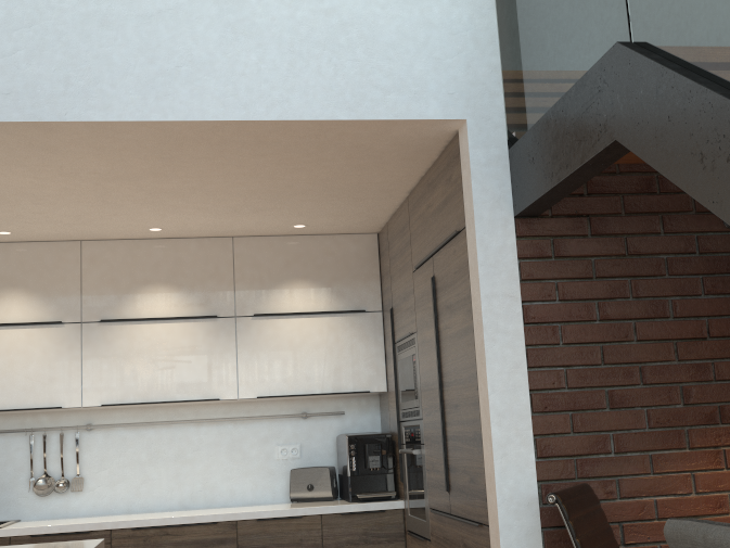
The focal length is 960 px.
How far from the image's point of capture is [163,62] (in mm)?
3599

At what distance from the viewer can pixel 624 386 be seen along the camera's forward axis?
3667 mm

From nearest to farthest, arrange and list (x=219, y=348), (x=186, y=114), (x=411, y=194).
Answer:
(x=186, y=114), (x=411, y=194), (x=219, y=348)

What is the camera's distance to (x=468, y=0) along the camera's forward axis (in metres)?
3.83

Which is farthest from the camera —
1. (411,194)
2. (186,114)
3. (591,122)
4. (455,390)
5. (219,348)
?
(219,348)

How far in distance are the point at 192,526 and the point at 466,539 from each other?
1751 mm

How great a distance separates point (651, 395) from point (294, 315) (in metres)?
2.46

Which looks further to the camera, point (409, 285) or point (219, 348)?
point (219, 348)

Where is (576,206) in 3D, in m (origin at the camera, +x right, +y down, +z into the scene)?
(0.83, -0.26, 3.75)

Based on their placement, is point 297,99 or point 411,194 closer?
point 297,99

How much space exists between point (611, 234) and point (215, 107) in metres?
1.60

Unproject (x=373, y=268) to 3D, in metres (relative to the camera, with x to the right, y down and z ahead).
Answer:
(0.05, -0.03, 5.73)

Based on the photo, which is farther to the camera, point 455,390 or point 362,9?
point 455,390

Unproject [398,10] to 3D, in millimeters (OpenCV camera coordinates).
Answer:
(133, -1040, 3781)

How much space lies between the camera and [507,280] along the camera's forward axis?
12.0 ft

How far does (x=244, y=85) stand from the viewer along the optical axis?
363cm

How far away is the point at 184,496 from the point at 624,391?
298 cm

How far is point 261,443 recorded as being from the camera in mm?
5771

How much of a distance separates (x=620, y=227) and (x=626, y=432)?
79 centimetres

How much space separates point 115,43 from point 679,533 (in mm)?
2608

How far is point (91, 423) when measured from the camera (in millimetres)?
5639

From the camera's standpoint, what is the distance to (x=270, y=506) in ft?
17.8

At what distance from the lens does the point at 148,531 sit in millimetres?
5028
